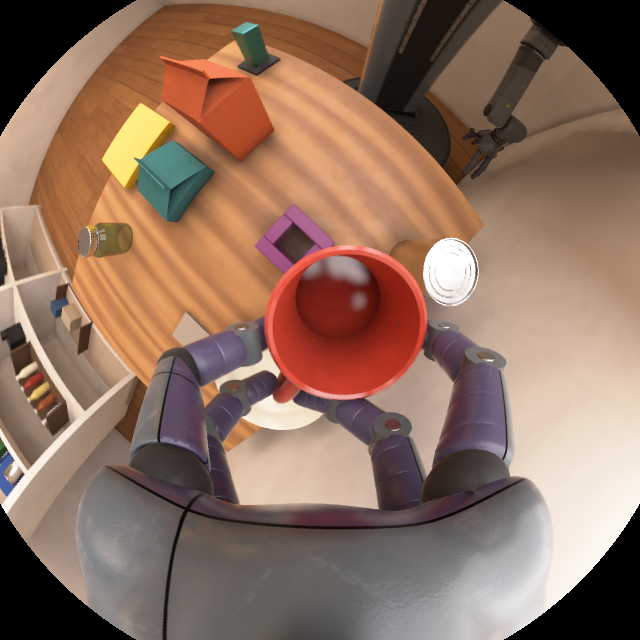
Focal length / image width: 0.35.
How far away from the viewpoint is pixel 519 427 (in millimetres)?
129

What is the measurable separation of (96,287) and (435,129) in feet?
4.131

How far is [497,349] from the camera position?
21.2 centimetres

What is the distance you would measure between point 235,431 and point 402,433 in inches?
16.69

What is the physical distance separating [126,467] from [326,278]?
17.3 cm

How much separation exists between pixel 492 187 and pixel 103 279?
3.732 ft

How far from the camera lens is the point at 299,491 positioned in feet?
0.950

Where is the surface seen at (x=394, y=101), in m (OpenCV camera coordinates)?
(0.280, -0.822, 0.512)

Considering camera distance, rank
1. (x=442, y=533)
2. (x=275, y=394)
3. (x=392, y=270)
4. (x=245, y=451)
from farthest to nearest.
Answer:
(x=245, y=451), (x=275, y=394), (x=392, y=270), (x=442, y=533)

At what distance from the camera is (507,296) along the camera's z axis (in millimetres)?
245

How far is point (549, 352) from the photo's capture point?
143 mm

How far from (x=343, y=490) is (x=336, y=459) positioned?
6.3 centimetres

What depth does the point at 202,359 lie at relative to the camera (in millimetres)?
87

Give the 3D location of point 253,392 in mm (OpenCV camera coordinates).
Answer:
(-44, 48, 138)

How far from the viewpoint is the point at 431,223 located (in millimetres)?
278

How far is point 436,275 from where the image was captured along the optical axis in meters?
0.189

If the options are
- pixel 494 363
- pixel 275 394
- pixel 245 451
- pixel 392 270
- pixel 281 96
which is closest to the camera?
pixel 494 363

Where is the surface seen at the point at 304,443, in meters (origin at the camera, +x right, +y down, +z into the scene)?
(-0.031, 0.246, 0.396)

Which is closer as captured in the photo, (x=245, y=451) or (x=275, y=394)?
(x=275, y=394)

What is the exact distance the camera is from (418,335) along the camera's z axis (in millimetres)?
110

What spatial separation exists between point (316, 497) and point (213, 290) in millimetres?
352

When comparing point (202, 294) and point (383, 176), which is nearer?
point (383, 176)
